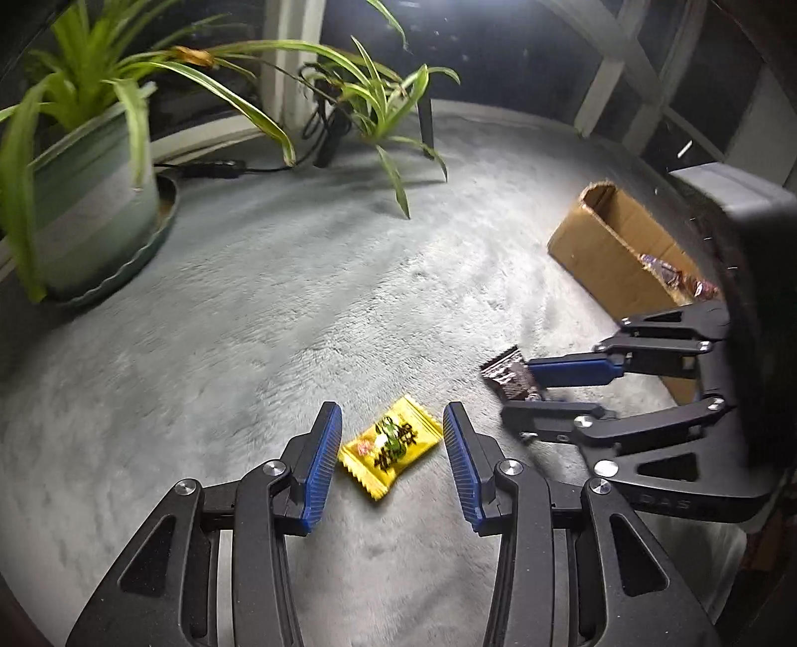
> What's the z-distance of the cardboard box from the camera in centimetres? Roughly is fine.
About 20 centimetres.
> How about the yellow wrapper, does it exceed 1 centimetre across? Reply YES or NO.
YES.
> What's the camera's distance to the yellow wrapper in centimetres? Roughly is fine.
About 12 centimetres.
